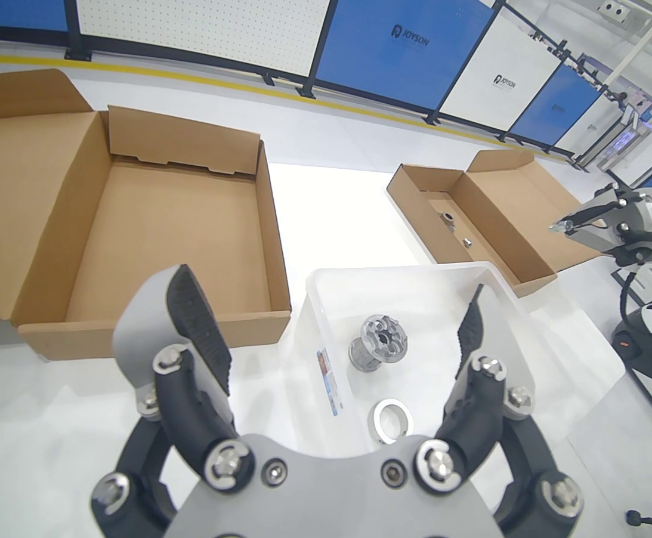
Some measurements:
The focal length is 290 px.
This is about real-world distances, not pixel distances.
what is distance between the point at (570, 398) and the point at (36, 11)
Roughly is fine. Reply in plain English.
distance from the point at (570, 398) to the point at (36, 11) is roughly 2529 mm

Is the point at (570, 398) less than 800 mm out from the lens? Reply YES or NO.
YES

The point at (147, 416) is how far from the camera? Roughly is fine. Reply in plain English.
The estimated depth of the point at (147, 416) from the camera is 81 mm.

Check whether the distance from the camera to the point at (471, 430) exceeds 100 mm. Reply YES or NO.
NO

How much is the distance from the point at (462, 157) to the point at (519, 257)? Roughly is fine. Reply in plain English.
The direct distance between the point at (462, 157) and the point at (519, 257) works out to 2183 mm.

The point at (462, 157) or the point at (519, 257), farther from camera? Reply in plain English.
For the point at (462, 157) versus the point at (519, 257), the deeper object is the point at (462, 157).

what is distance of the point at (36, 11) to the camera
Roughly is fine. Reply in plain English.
Looking through the camera, the point at (36, 11) is about 1240 mm away.

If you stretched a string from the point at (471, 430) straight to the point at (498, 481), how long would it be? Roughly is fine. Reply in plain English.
The point at (471, 430) and the point at (498, 481) are 377 mm apart.

